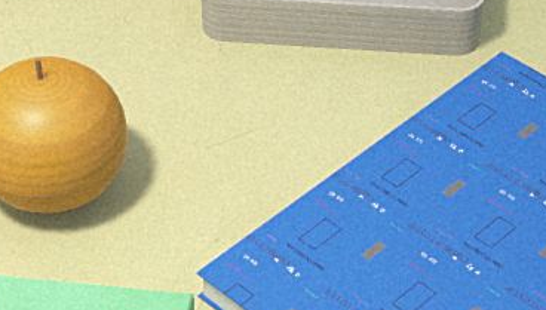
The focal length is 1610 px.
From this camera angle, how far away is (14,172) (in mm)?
656

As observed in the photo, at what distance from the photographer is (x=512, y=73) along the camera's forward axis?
73.8 centimetres

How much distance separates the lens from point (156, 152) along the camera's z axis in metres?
0.722

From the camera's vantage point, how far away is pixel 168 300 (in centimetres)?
54.3
